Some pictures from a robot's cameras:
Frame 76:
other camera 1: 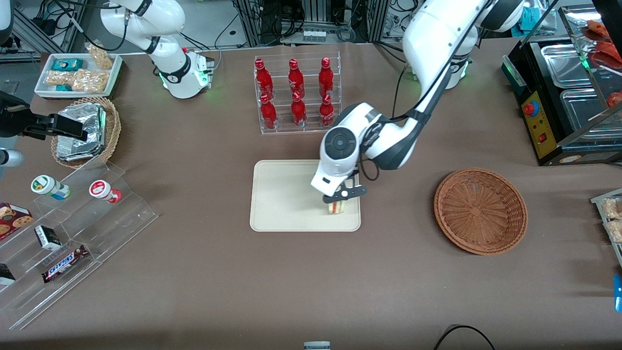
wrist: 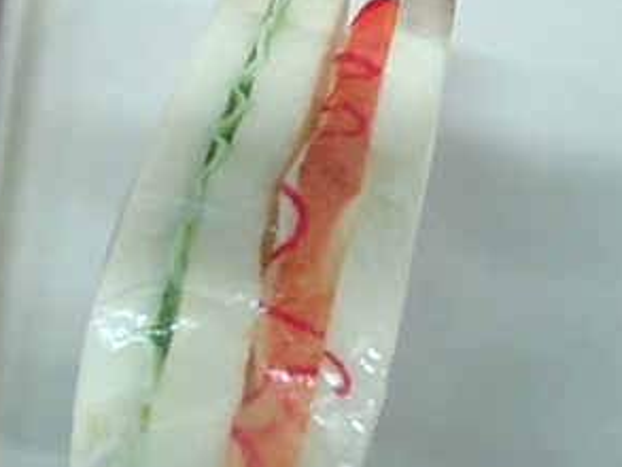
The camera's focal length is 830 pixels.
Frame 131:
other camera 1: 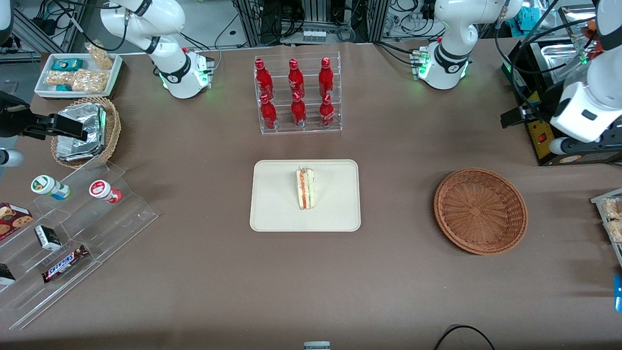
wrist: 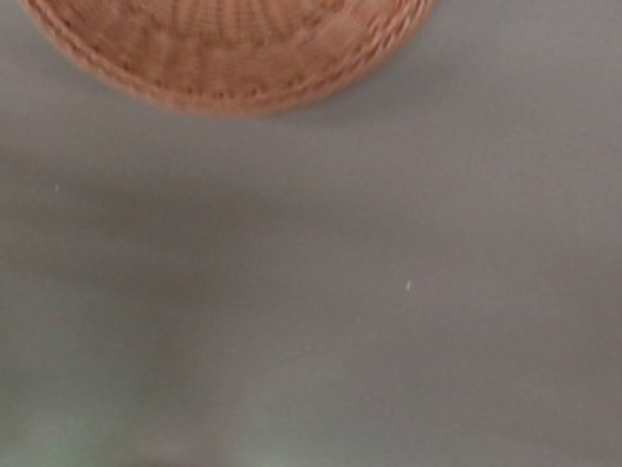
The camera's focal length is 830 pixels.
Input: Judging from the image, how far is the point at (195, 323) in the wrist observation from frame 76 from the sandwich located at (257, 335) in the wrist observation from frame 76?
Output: 9 millimetres
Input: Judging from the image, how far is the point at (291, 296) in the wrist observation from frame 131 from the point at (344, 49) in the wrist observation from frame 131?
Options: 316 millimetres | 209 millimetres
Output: 209 millimetres
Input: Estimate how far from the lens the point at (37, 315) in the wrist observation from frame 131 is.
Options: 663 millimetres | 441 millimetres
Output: 663 millimetres
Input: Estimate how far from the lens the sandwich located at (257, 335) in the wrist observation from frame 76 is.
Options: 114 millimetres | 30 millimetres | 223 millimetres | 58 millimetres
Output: 114 millimetres
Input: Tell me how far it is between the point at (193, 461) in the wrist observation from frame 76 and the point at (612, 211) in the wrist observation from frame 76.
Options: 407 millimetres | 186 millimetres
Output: 186 millimetres
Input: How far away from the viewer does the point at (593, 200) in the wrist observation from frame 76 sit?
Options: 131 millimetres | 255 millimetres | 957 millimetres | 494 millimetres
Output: 255 millimetres
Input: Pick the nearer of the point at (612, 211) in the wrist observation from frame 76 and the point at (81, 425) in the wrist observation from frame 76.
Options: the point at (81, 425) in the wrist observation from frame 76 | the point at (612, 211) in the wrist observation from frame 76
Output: the point at (81, 425) in the wrist observation from frame 76
